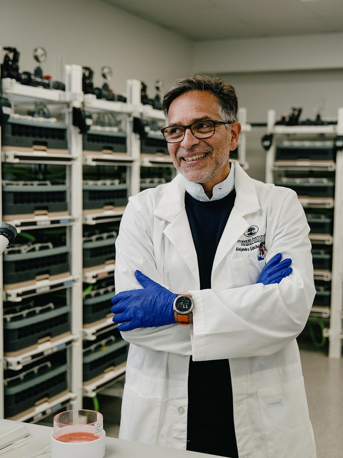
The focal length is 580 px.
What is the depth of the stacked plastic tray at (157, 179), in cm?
502.7
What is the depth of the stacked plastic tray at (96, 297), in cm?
408.6
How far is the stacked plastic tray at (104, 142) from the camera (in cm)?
407.8
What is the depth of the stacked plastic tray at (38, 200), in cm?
344.7
